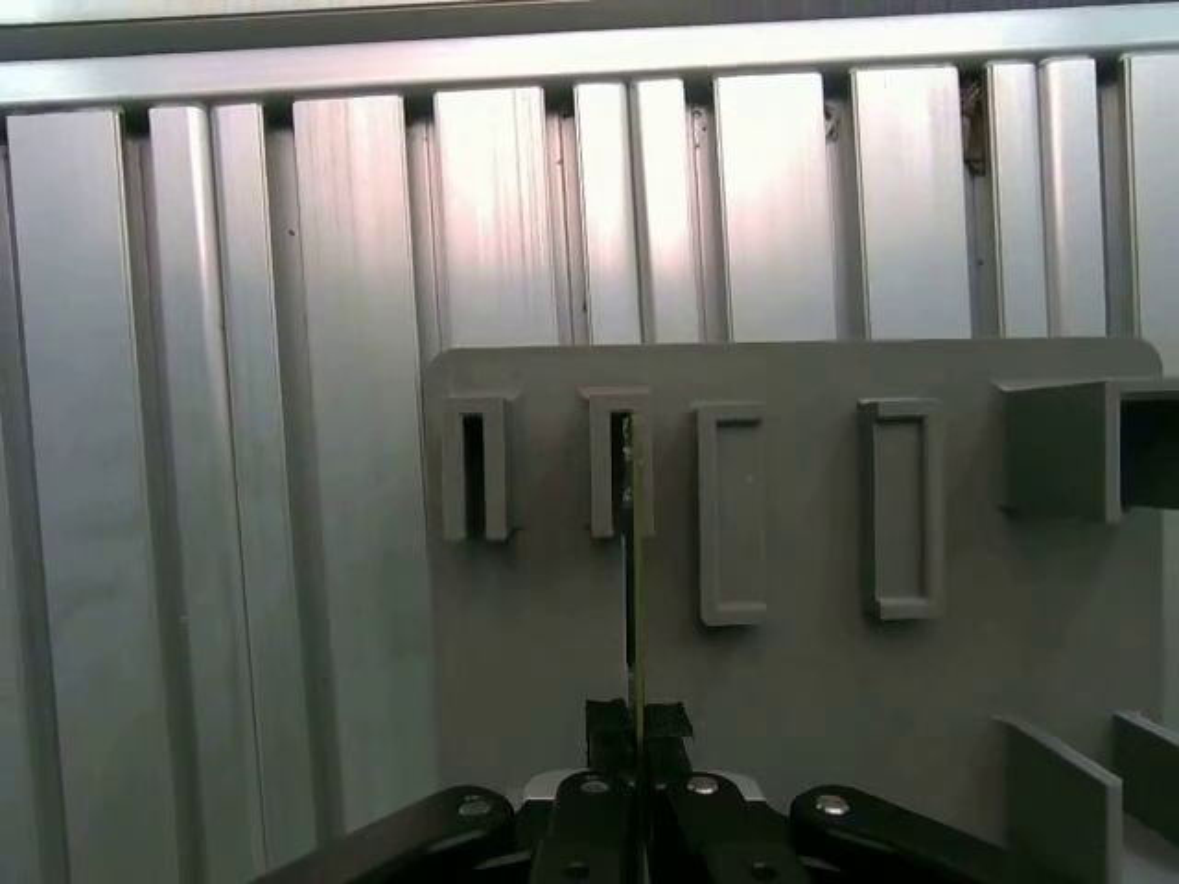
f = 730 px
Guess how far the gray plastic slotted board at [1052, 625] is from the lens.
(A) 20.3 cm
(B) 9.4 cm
(A)
